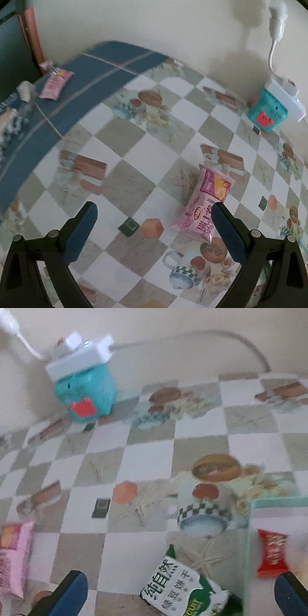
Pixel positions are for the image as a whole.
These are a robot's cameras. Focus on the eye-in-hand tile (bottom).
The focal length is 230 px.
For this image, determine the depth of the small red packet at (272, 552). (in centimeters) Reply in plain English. Its depth is about 15 cm.
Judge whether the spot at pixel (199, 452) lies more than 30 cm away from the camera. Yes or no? no
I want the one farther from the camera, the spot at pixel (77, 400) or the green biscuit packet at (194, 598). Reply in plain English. That would be the spot at pixel (77, 400).
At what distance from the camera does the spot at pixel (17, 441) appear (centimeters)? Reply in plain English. The camera is 44 cm from the spot at pixel (17, 441).
